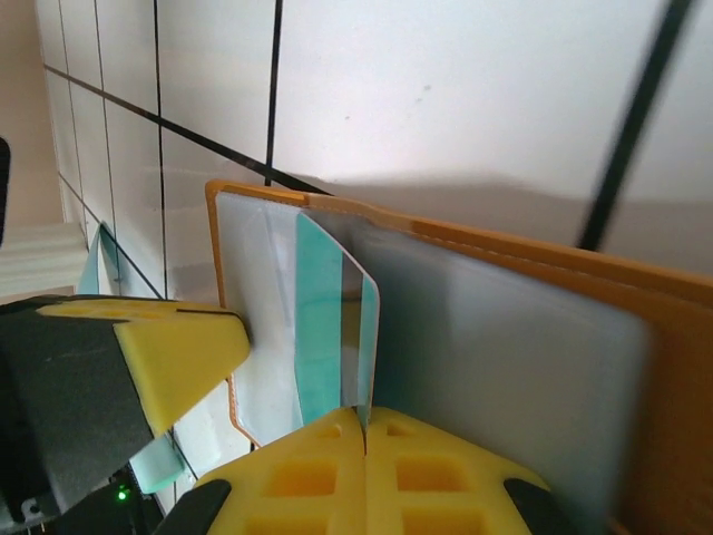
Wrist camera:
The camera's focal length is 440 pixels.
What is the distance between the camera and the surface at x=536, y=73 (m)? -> Maybe 0.073 meters.
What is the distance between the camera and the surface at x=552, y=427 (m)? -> Maybe 0.064 meters.
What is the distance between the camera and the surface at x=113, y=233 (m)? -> Maybe 0.314 meters.
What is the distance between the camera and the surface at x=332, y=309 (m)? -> Maybe 0.106 meters.
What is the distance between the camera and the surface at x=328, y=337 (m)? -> Maybe 0.109 meters.
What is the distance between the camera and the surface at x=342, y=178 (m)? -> Maybe 0.115 meters.
